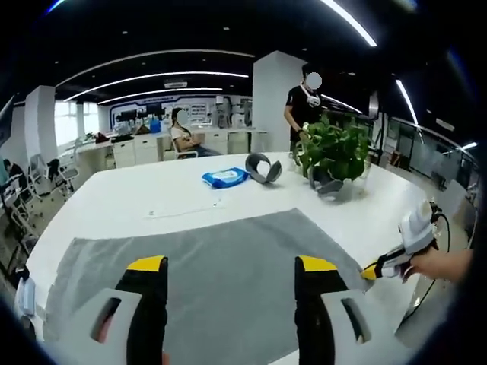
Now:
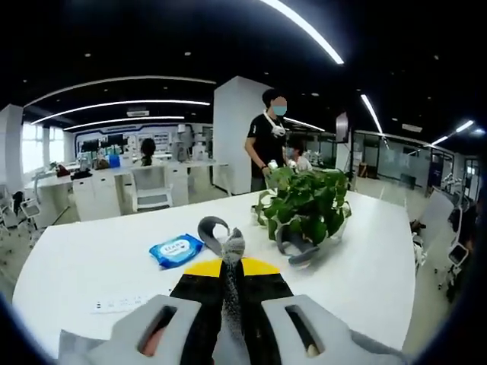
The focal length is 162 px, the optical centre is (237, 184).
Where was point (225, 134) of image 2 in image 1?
[264, 104]
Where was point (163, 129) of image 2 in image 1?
[201, 100]
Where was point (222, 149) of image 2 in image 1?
[261, 120]
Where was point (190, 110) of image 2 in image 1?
[229, 82]
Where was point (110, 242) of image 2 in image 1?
[163, 175]
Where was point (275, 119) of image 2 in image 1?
[310, 91]
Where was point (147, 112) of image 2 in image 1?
[184, 84]
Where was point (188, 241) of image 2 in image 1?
[236, 172]
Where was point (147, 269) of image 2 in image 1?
[199, 189]
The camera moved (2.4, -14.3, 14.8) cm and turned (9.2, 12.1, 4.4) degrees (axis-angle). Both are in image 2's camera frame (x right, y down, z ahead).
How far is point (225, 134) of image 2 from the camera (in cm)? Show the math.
Same point in image 1: (264, 104)
Lens distortion: too large to triangulate
Estimated depth ≈ 333.6 cm
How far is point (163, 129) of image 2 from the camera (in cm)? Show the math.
Same point in image 1: (201, 100)
Lens distortion: too large to triangulate
Estimated depth ≈ 557.8 cm
